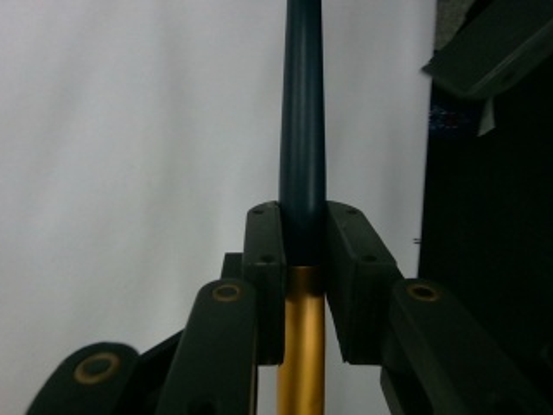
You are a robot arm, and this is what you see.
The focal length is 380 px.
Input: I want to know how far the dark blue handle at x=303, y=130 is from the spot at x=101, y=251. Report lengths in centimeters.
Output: I get 11 centimeters.
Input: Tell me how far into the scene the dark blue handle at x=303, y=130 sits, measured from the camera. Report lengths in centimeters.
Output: About 9 centimeters.
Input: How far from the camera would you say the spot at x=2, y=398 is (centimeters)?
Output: 13 centimeters from the camera.
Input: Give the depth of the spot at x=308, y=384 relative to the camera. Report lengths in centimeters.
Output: Somewhere near 9 centimeters.
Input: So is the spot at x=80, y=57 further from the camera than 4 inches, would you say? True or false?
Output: true
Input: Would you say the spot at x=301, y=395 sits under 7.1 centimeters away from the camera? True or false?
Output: false
